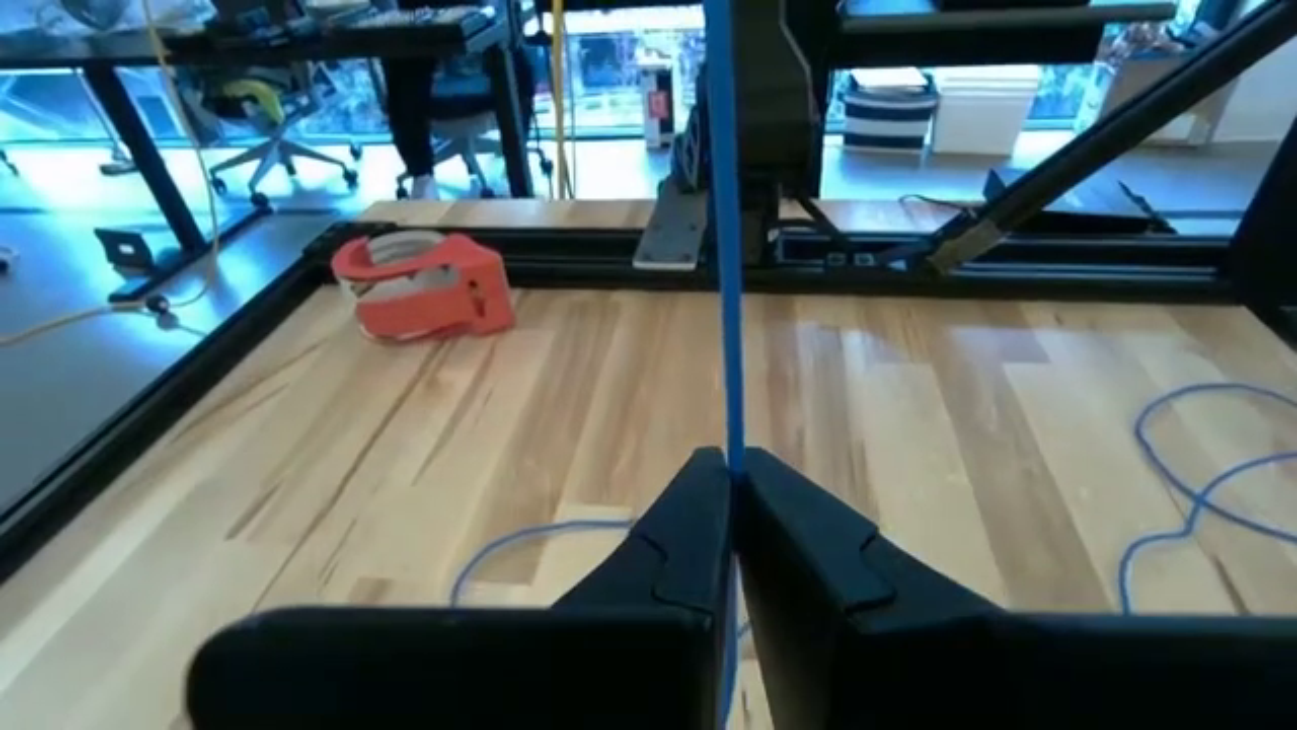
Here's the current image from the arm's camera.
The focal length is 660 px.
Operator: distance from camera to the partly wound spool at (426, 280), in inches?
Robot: 18.2 in
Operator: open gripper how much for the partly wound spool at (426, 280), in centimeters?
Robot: 11.1 cm
